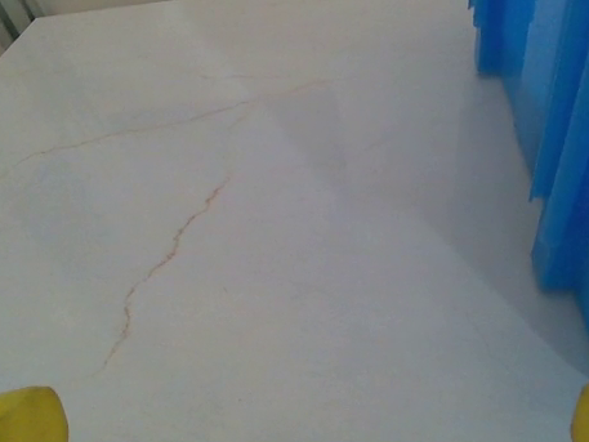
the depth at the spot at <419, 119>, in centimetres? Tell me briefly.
I'd estimate 25.3 cm.
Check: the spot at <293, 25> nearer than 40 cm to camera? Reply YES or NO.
YES
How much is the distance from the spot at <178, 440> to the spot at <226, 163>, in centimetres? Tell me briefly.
About 13.6 cm.
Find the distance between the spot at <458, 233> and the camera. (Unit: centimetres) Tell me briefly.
The depth is 20.0 cm.
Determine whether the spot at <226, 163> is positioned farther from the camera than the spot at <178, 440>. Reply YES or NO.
YES
